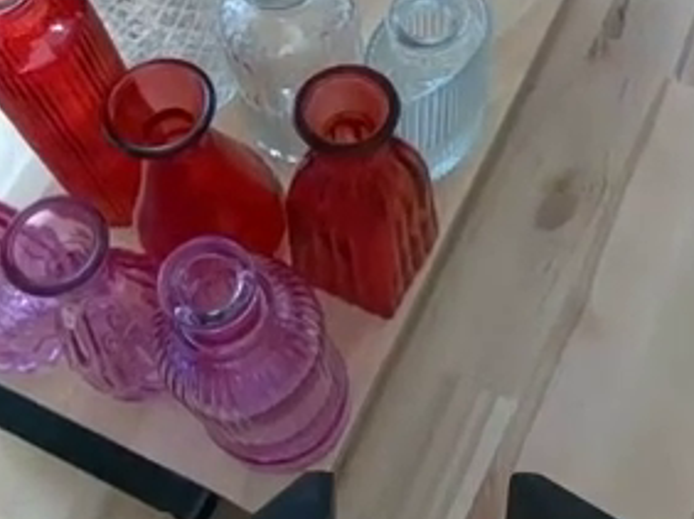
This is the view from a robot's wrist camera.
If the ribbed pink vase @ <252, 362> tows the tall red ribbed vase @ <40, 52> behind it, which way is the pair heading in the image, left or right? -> right
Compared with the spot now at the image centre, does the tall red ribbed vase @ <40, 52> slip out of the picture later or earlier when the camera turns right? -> earlier
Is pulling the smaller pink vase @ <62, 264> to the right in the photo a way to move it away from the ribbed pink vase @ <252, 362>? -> no
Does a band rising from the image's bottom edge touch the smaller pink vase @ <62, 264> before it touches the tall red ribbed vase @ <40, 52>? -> yes
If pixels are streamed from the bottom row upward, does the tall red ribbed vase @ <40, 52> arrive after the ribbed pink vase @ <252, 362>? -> yes
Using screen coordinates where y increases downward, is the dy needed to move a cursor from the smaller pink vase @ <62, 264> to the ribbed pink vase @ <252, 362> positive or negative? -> positive
